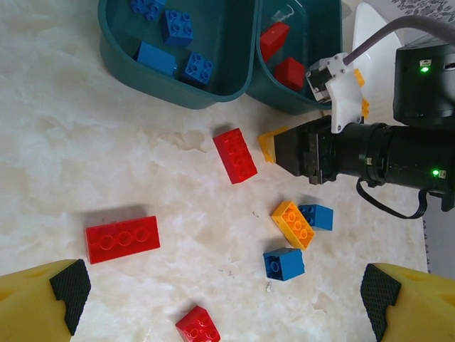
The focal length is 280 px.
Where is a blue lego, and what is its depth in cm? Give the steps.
Location: (285, 265)
Edge pixels: (265, 267), (303, 261)
Span in pixels = sqrt((303 - 265)^2 + (267 - 261)^2) = 38 px
True span ≈ 4.9 cm
Depth = focal length * true span / span in pixels = 280 * 4.9 / 38 = 36.1 cm
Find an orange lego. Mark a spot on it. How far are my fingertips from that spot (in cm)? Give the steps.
Where the fingertips would meet: at (225, 275), depth ≈ 9.4 cm
Orange lego: at (288, 217), depth ≈ 37.3 cm
Ahead = object depth - fingertip depth = 37.3 - 9.4 = 27.9 cm
Right of the fingertips ≈ 8.7 cm
Down from the fingertips ≈ 2.5 cm
Distance = sqrt(ahead^2 + right^2 + down^2) = sqrt(27.9^2 + 8.7^2 + 2.5^2) = 29.3 cm
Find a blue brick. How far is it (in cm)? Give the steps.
Location: (175, 23)
Edge pixels: (161, 27), (192, 27)
Span in pixels = 192 - 161 = 31 px
True span ≈ 3.6 cm
Depth = focal length * true span / span in pixels = 280 * 3.6 / 31 = 32.5 cm
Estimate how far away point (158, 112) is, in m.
0.32
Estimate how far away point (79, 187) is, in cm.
26.4
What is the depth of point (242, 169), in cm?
34.9
